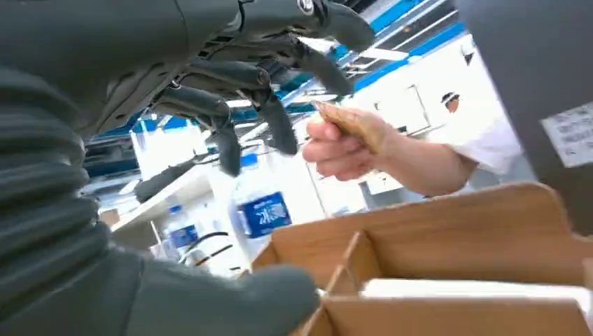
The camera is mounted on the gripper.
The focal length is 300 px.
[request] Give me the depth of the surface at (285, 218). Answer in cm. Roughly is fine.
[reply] The camera is 40 cm from the surface at (285, 218).
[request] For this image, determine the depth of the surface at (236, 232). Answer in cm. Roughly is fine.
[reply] That's 41 cm.
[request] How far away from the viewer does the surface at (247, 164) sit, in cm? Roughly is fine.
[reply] That's 41 cm.
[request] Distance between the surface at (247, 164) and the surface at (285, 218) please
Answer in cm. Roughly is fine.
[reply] About 9 cm.
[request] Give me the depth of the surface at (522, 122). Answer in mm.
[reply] Looks like 155 mm.
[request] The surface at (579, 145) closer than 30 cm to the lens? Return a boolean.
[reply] true
